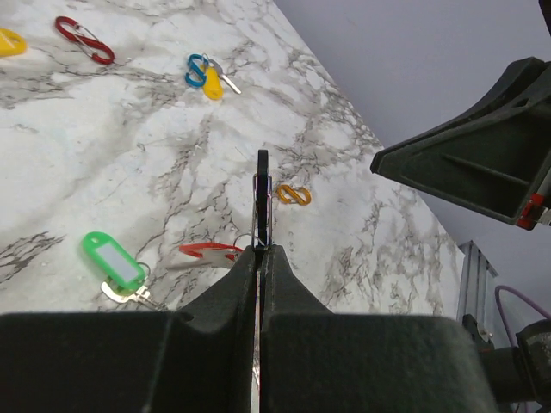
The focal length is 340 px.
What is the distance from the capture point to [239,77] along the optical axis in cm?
43.0

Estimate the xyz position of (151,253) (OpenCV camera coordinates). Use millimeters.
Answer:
(-92, 31, 246)

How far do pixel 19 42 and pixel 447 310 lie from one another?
1.909ft

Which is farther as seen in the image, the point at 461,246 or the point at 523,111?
the point at 461,246

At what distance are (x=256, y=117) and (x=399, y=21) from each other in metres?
0.358

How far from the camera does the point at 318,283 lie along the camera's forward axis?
0.348m

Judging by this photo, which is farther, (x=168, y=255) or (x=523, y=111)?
(x=168, y=255)

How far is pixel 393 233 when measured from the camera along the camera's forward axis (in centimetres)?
50.2

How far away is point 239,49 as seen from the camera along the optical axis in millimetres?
464

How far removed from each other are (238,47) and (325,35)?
0.842ft

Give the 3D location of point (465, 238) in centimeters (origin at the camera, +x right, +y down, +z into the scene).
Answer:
(38.4, 5.7, 68.9)

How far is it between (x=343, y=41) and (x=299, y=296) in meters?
0.653

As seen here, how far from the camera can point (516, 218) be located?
7.26 inches

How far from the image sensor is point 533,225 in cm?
19.2

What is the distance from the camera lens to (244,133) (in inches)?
15.02

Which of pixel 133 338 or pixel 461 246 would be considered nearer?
pixel 133 338

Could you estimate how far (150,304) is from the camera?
22.8cm

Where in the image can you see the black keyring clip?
(263, 197)
